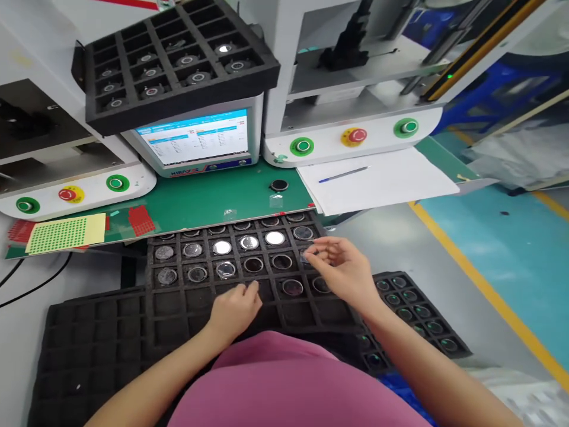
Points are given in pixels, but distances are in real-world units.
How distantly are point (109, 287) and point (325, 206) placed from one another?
982 millimetres

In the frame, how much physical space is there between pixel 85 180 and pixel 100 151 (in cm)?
11.1

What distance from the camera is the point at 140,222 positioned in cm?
40.5

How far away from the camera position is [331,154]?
53.4cm

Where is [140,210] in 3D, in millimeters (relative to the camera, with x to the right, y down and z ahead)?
(-381, -12, 424)

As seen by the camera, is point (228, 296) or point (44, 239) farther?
point (44, 239)

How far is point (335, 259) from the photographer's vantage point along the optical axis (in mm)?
338

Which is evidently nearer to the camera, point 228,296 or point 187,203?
point 228,296

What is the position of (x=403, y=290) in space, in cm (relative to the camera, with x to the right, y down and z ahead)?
(46.7, 42.9, 98.9)

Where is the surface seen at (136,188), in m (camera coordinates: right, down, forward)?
(-0.374, -0.088, 0.402)

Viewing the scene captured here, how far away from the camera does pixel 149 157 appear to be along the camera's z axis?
374mm

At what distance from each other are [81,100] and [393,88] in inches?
26.77

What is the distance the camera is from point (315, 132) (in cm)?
50.2

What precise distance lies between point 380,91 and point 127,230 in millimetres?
777

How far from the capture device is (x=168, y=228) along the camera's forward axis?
16.20 inches

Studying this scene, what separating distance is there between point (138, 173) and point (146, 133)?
150 mm

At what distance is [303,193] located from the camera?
0.509 m

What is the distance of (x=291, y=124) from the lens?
0.490m

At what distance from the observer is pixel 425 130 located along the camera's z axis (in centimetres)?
58.7

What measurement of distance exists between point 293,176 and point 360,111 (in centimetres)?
24.8
